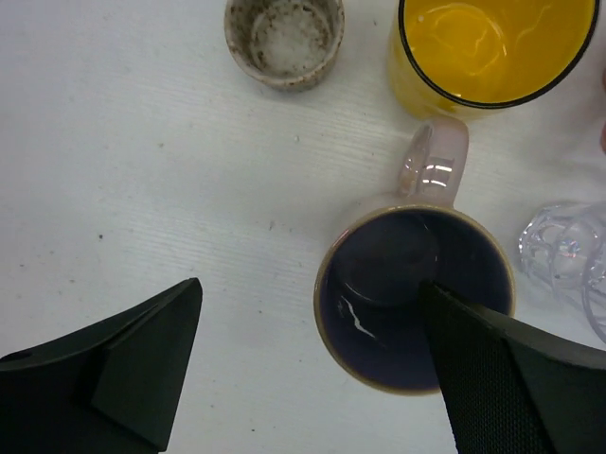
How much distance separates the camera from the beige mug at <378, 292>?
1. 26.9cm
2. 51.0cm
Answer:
1. 26.9cm
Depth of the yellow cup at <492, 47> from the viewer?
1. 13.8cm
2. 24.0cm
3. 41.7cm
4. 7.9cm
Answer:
2. 24.0cm
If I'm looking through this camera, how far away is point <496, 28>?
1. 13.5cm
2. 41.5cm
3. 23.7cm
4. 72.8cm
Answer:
3. 23.7cm
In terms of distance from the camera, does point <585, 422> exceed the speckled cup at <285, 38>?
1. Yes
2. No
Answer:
2. No
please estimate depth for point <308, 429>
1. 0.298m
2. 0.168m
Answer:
1. 0.298m
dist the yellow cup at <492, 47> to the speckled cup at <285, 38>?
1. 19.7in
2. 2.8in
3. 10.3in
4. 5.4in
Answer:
4. 5.4in
